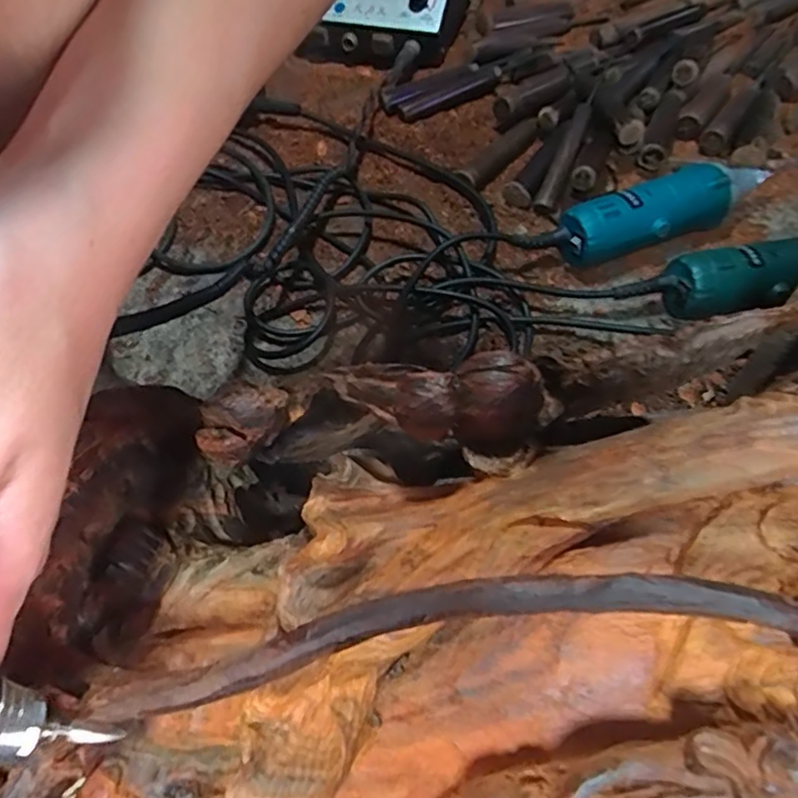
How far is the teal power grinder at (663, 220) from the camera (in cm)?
52.4
